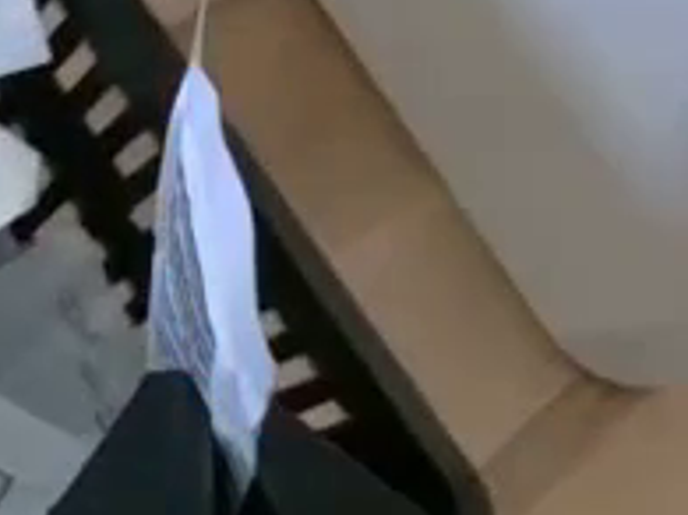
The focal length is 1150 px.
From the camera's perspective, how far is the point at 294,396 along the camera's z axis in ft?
0.483

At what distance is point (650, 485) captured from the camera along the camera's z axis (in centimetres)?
22.5

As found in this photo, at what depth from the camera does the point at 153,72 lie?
0.138 meters

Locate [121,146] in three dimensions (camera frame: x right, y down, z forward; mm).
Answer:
(-29, -14, 144)

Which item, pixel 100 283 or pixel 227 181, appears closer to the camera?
pixel 227 181

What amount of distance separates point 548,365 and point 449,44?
64 millimetres

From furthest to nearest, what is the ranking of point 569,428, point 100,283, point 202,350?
point 569,428 > point 100,283 > point 202,350

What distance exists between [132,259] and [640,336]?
0.093 meters

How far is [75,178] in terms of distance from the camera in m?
0.150

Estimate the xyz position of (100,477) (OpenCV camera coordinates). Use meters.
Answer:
(-0.018, 0.016, 0.082)

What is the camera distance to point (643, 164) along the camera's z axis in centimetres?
17.8

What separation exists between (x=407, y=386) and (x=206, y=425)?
0.164ft

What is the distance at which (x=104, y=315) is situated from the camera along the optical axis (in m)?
0.149

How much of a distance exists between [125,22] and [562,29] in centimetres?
6.9

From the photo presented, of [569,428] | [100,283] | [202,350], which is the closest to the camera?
[202,350]

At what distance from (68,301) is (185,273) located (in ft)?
0.144

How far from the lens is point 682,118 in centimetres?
16.9

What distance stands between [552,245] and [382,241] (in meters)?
0.028

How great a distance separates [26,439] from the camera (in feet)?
0.420

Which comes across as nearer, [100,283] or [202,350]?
[202,350]

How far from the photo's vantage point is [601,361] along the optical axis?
21.7 centimetres

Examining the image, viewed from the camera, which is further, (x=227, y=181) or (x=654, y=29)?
(x=654, y=29)

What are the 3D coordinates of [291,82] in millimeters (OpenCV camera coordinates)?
(-10, -32, 208)
